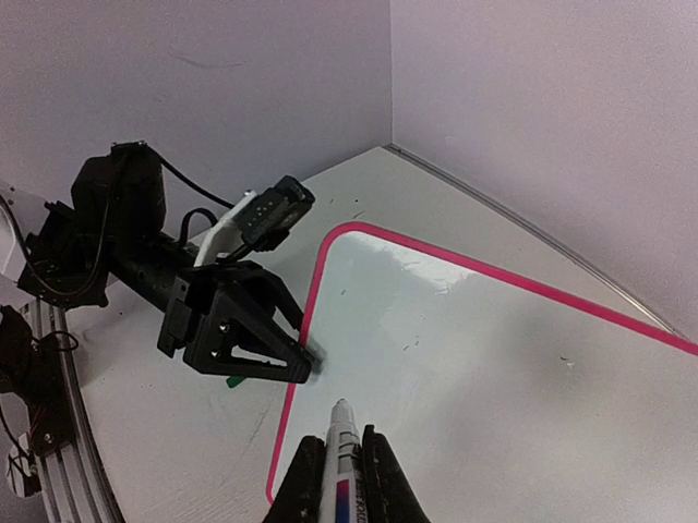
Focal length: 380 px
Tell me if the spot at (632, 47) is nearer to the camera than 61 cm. yes
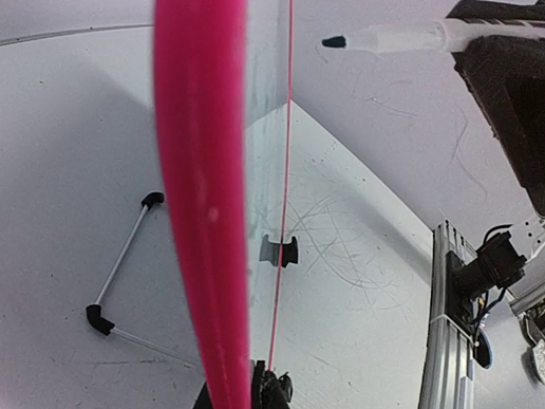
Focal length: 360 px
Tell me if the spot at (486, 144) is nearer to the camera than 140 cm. yes
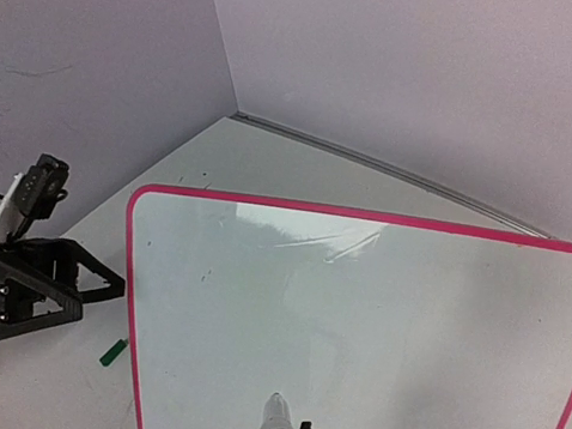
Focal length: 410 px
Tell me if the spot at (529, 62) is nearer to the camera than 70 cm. yes
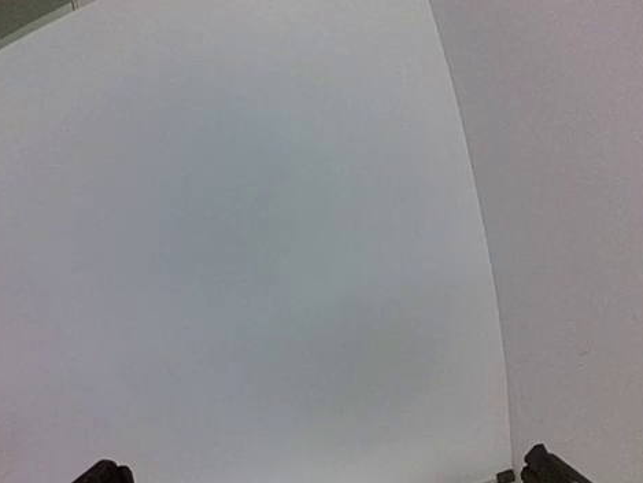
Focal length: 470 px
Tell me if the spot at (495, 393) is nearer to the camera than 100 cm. yes
